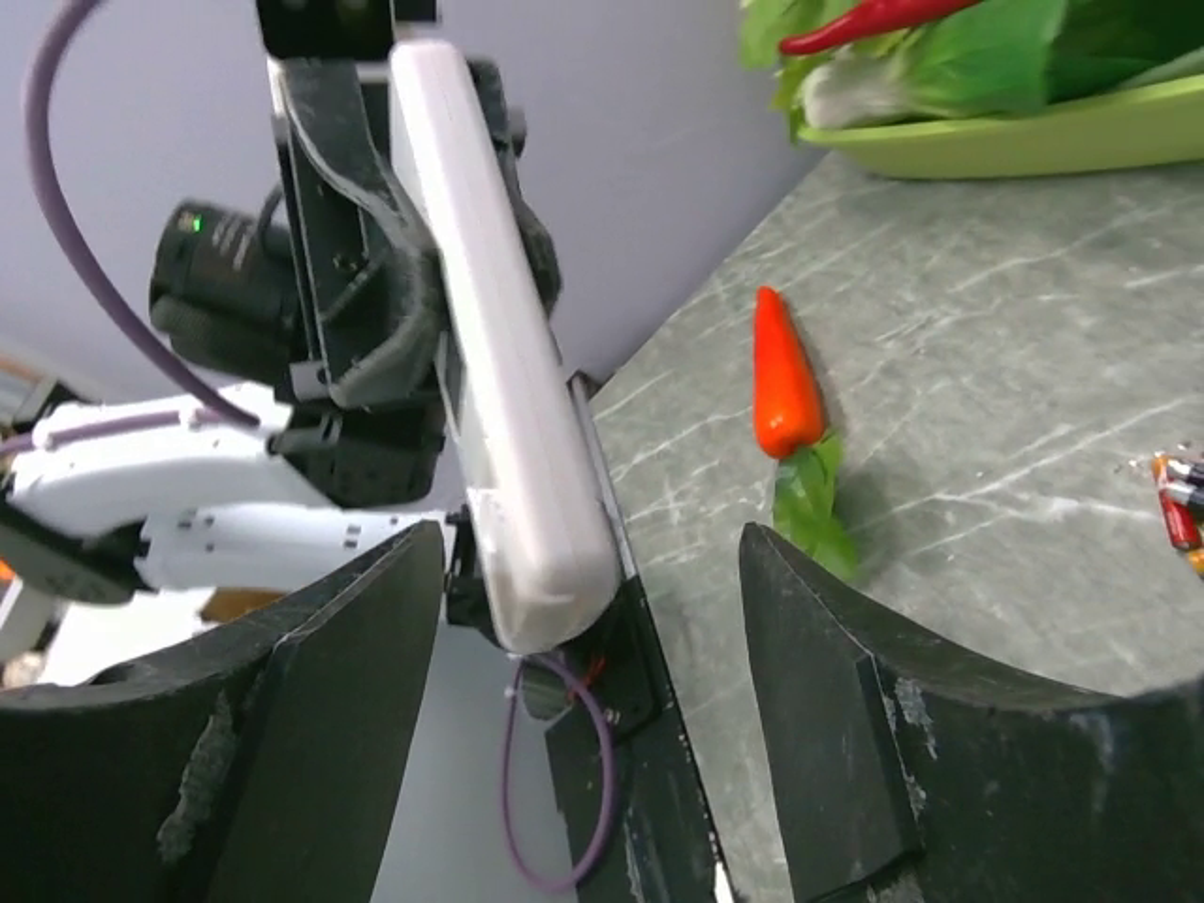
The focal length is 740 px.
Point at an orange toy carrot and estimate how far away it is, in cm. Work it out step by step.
Pixel: (787, 405)
Edge pixels: (754, 375), (810, 369)
Apparent size = sqrt((810 - 754)**2 + (375 - 369)**2) = 56 px
Actual size ~ 3.9 cm
Depth = focal length * actual size / apparent size = 740 * 3.9 / 56 = 51.5 cm
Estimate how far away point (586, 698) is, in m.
0.528
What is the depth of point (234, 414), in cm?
35.2
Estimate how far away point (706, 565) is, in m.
0.540
